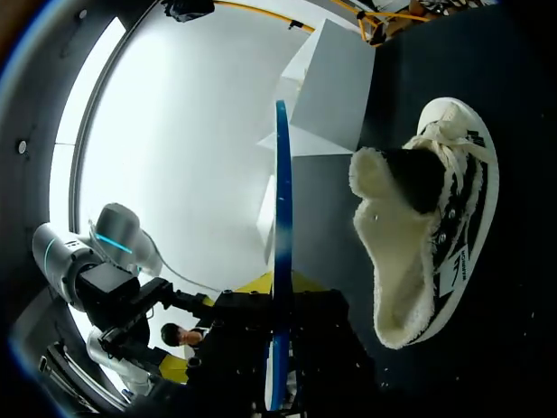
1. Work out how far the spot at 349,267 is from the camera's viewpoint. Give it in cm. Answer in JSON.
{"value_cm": 28.0}
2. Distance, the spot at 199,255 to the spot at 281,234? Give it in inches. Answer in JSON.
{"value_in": 64.2}
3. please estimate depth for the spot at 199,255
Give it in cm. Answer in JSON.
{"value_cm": 152.0}
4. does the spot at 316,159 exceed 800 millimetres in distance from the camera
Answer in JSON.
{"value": false}
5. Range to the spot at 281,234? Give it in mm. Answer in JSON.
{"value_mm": 93}
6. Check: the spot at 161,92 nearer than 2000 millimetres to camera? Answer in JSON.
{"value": true}
